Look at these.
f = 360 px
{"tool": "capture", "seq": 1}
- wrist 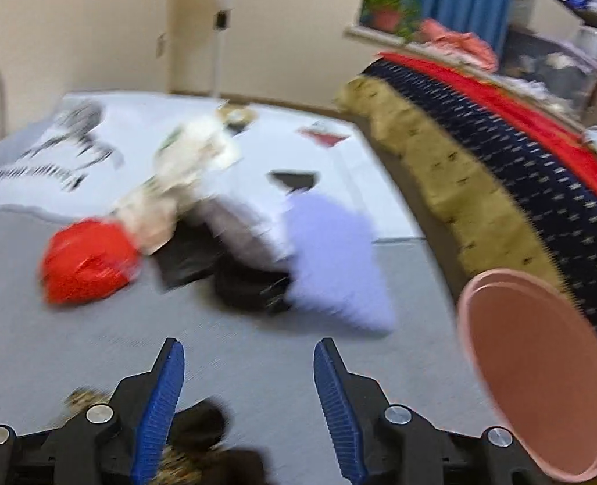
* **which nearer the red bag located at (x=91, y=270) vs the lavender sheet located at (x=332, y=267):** the red bag
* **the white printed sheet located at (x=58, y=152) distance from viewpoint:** 35.3 cm
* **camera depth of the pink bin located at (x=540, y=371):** 36.2 cm
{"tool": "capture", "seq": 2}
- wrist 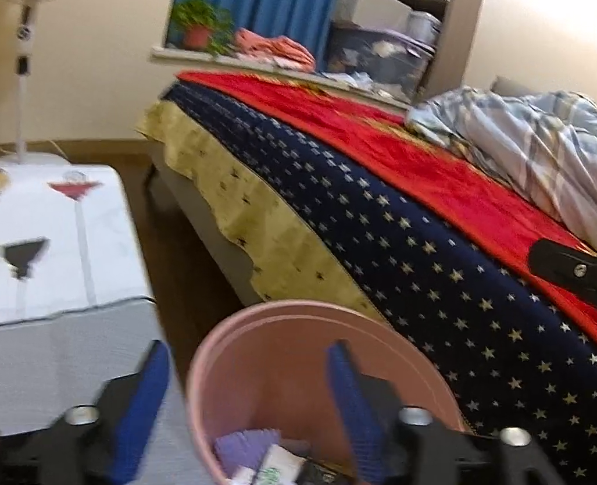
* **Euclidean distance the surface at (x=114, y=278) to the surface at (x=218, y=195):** 41.5 cm
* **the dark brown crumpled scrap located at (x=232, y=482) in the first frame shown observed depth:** 12.6 cm
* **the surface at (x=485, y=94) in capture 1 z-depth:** 66.1 cm
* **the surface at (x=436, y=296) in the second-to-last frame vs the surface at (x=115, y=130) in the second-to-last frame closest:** the surface at (x=436, y=296) in the second-to-last frame
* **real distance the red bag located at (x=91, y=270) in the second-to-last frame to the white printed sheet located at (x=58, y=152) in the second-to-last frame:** 24.8 cm
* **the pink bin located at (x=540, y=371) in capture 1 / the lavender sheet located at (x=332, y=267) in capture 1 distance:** 34.5 cm
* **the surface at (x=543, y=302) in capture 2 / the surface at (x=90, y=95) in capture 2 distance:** 159.1 cm
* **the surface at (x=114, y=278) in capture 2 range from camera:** 29.9 cm
